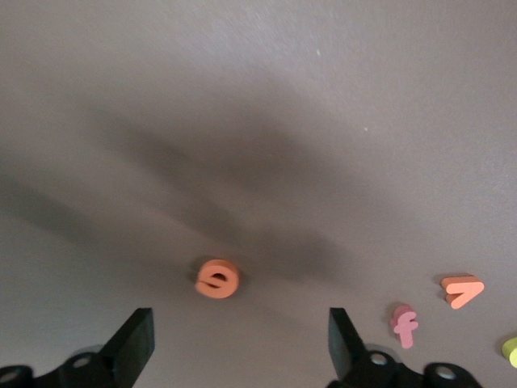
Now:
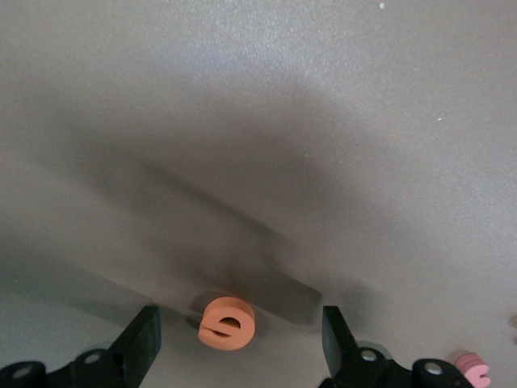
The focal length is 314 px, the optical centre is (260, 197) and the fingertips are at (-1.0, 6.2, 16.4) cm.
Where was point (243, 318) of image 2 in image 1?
[229, 274]
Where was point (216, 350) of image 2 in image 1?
[208, 297]
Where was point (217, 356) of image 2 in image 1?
[210, 301]
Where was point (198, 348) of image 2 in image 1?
[194, 295]
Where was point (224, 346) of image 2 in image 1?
[215, 295]
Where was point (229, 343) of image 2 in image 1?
[219, 293]
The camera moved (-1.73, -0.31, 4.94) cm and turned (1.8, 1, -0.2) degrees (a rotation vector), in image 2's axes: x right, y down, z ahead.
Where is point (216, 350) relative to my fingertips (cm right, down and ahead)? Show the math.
Match in image 1: (208, 297)
Lens distortion: small
Corrected for the turn = (208, 297) rotated by (-1.8, -1, 0.2) degrees = (201, 308)
Parallax in y = 308 - 350 = -42 px
Pixels from centre = 308 - 197 = 111 px
Depth = (focal length * move down - pixels from centre * move ahead) / parallax = (314 * (-0.31) - 111 * 4.94) / (-42) = (-97.34 - 548.34) / (-42) = -645.68 / (-42) = 15.4 cm
Right of the camera = (x - centre x) * depth / focal length = (216 - 260) * 15.4 / 314 = -2.2 cm
Down from the camera = (y - centre y) * depth / focal length = (350 - 197) * 15.4 / 314 = 7.5 cm
From the fingertips = (right, down, depth) - fingertips = (-2.2, 7.5, 15.4) - (-1.0, 6.2, 16.4) = (-1.2, 1.3, -1.0) cm
Between the fingers? maybe
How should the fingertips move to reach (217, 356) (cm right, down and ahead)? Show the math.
Match in image 1: (210, 301)
Lens distortion: small
Corrected for the turn = (210, 301) rotated by (-1.8, -1, 0.2) degrees = (203, 312)
Parallax in y = 312 - 356 = -44 px
Pixels from centre = 312 - 197 = 115 px
Depth = (focal length * move down - pixels from centre * move ahead) / parallax = (314 * (-0.31) - 115 * 4.94) / (-44) = (-97.34 - 568.1) / (-44) = -665.44 / (-44) = 15.1 cm
Right of the camera = (x - centre x) * depth / focal length = (217 - 260) * 15.1 / 314 = -2.1 cm
Down from the camera = (y - centre y) * depth / focal length = (356 - 197) * 15.1 / 314 = 7.6 cm
From the fingertips = (right, down, depth) - fingertips = (-2.1, 7.6, 15.1) - (-1.0, 6.2, 16.4) = (-1.1, 1.4, -1.3) cm
Between the fingers? maybe
